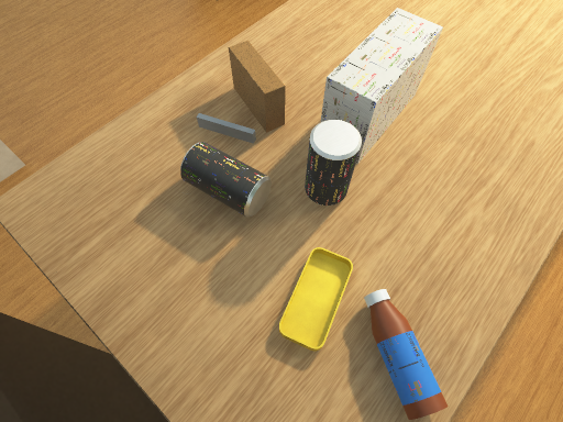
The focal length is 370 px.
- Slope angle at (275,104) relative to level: 90 deg
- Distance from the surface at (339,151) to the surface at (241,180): 13.8 centimetres
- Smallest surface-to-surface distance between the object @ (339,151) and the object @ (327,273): 7.4 centimetres
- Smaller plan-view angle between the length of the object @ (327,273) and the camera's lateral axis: 66 deg
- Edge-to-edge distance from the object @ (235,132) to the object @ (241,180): 5.6 centimetres
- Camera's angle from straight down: 29 deg
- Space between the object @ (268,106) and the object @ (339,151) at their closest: 11.1 centimetres
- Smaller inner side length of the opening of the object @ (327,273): 5.6 centimetres
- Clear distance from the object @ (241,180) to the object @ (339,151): 5.1 centimetres
